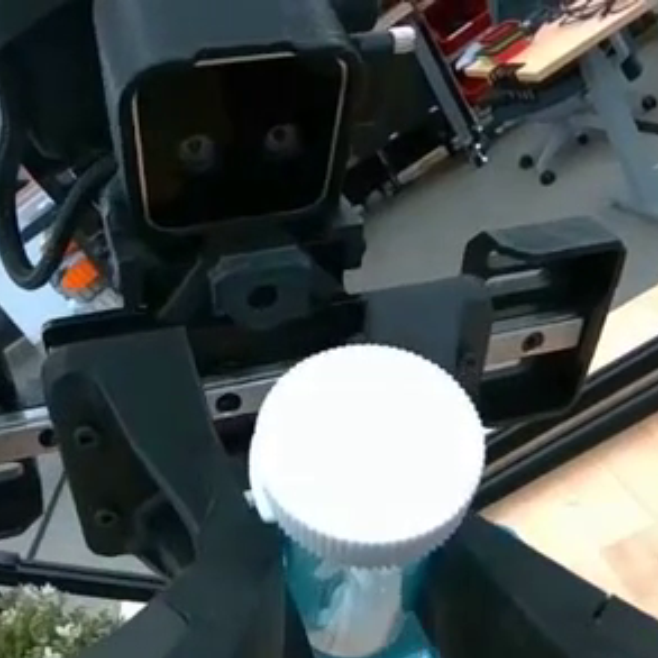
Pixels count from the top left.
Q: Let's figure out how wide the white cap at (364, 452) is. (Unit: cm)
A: Approx. 2.5 cm
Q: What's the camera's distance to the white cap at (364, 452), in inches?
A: Approx. 3.2 in
